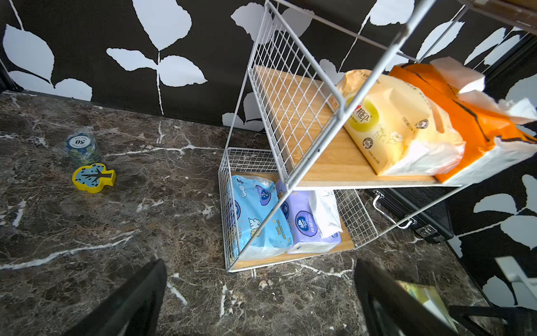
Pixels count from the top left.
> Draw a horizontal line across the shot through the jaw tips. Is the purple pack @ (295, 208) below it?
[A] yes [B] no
B
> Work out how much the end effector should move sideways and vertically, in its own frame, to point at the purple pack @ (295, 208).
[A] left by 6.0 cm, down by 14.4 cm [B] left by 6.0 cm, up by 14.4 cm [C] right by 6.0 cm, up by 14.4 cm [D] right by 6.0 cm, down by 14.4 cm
D
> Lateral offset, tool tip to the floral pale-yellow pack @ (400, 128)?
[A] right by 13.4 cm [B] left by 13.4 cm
A
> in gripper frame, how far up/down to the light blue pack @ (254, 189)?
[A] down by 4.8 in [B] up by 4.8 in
A
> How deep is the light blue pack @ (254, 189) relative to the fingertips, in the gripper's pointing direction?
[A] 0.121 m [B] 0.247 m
B
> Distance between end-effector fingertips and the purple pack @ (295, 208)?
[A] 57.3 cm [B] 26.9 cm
B
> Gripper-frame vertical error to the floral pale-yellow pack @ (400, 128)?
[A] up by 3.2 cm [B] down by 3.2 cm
A
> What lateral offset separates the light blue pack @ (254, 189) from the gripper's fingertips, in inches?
Left by 0.7 in.
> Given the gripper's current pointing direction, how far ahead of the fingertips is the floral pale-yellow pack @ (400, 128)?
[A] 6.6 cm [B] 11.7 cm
B
